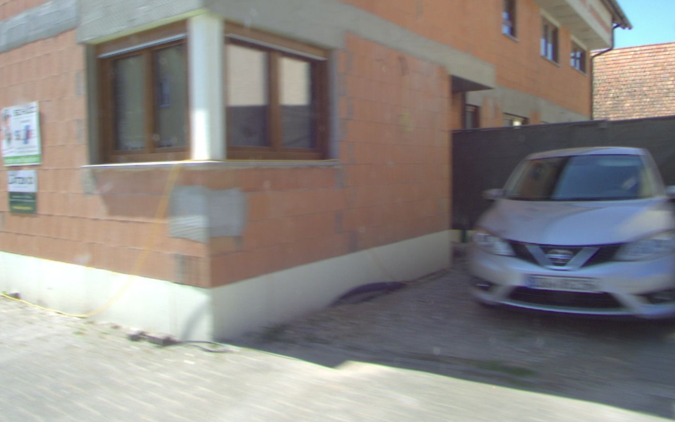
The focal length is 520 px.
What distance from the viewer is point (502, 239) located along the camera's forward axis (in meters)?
4.55

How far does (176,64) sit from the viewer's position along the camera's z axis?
4.91m

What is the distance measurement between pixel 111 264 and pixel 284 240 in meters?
1.76

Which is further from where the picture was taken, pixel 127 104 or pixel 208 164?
pixel 127 104

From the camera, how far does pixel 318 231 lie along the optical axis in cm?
561

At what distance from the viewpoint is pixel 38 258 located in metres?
6.25

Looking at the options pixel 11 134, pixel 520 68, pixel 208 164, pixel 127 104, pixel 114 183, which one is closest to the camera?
pixel 208 164

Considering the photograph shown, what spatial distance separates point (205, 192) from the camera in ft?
14.4

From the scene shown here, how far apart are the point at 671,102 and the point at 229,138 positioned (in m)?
35.4

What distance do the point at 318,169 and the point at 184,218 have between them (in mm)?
1608

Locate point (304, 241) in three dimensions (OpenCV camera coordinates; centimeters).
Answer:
(-34, 30, 546)

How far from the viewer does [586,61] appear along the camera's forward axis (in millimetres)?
19742

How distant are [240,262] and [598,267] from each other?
2.95m

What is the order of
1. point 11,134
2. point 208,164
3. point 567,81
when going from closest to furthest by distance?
point 208,164, point 11,134, point 567,81

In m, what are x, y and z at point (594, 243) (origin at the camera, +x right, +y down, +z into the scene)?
(1.99, 0.24, 4.04)

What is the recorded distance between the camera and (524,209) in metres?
4.87

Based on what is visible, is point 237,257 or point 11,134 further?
point 11,134

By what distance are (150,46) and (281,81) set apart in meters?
1.29

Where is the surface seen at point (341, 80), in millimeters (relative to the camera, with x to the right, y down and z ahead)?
(47, -1414, 5835)

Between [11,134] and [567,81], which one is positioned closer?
[11,134]

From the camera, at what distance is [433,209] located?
7804 mm

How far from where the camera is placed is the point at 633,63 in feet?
115

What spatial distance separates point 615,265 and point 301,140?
27.8 feet
